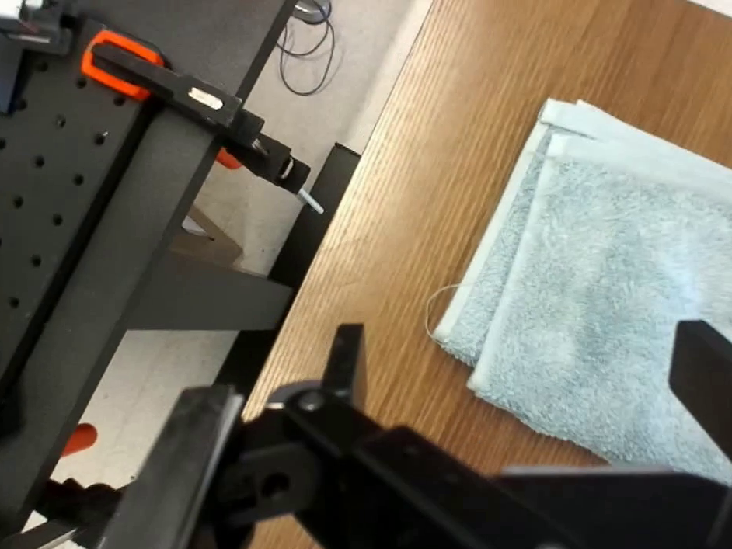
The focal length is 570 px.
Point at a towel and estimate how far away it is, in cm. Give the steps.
Position in the image: (638, 241)
Endpoints: (584, 446), (707, 161)
Size in pixels = √((707 − 584)² + (446 − 161)²) = 310 px
Real size ≈ 17.7 cm
Depth = focal length × real size ÷ size in pixels = 570 × 17.7 ÷ 310 = 32.5 cm
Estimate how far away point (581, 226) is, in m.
0.328
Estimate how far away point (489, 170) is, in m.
0.336
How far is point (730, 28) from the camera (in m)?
0.339
